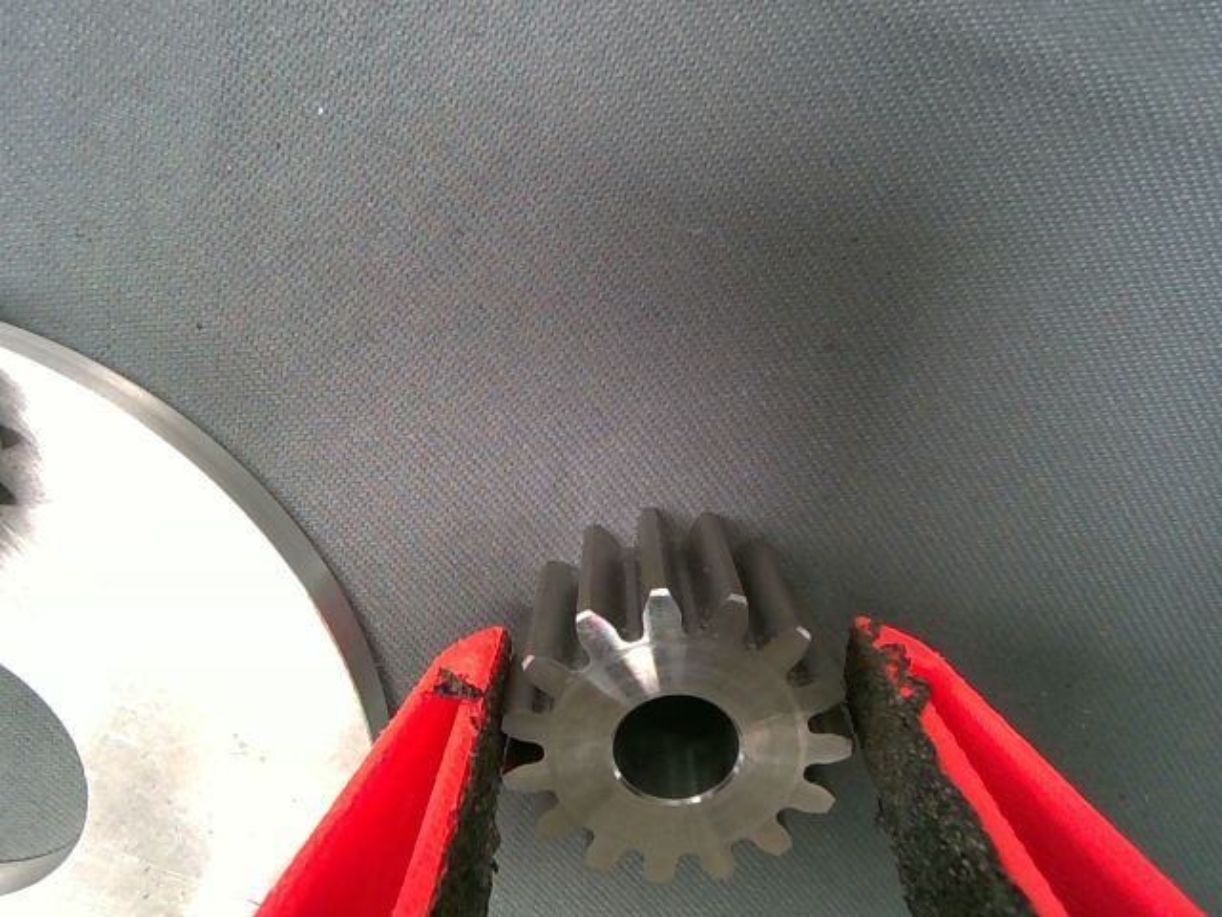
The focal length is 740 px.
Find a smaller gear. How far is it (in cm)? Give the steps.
Location: (673, 736)
Endpoints: (522, 651), (850, 749)
Size in the image = sqrt((850 - 522)**2 + (749 - 651)**2) = 342 px
Actual size ~ 3.9 cm
Depth = focal length * actual size / size in the image = 740 * 3.9 / 342 = 8.4 cm
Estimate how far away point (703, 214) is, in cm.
9.3
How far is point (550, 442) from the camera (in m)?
0.101
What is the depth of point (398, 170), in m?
0.091
